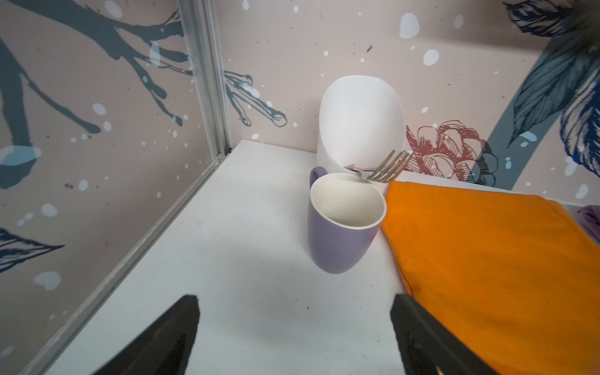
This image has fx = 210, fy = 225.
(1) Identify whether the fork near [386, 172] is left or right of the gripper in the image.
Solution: Right, as far as I can tell.
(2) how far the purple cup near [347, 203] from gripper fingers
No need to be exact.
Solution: Close to 19 centimeters.
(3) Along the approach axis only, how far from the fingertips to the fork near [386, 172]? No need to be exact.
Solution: 12 centimeters more.
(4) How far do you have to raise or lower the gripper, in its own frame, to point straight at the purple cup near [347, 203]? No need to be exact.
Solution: Move 6 centimeters down.
